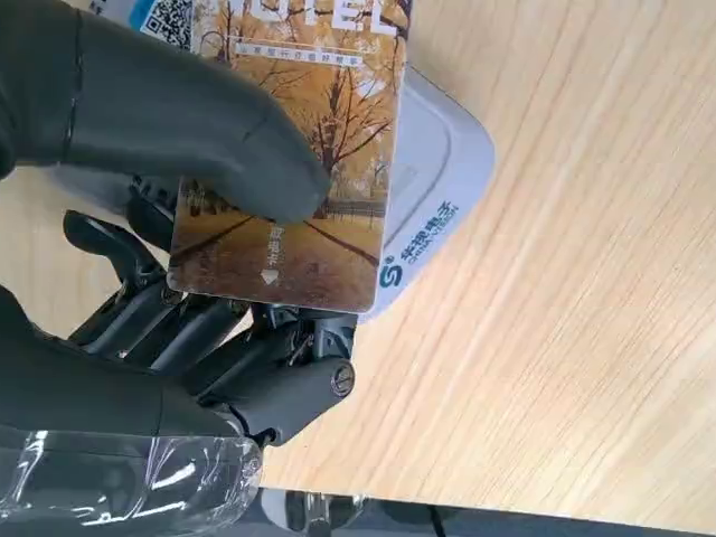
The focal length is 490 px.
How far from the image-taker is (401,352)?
21.8 centimetres

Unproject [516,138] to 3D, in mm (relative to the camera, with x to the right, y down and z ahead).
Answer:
(56, -47, 180)

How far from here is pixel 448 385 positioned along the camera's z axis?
0.233 metres

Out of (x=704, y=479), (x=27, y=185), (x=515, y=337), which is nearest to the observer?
(x=27, y=185)

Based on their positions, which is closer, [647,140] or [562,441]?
[647,140]

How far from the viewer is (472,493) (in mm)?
275

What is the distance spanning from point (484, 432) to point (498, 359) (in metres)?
0.047

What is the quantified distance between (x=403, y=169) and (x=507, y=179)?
57 mm

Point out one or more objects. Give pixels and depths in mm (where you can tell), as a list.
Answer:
- autumn-tree hotel card (356,168)
- white sensor (446,168): 152 mm

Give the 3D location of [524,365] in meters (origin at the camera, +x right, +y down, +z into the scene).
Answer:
(0.077, 0.046, 0.235)

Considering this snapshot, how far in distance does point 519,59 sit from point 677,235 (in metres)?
0.108

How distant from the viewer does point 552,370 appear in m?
0.240

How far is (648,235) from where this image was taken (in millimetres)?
211

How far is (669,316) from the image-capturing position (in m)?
0.236

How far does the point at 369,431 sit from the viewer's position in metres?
0.238

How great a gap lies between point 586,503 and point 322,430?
17.7 centimetres

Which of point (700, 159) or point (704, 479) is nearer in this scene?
point (700, 159)

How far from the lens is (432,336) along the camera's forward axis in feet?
0.712
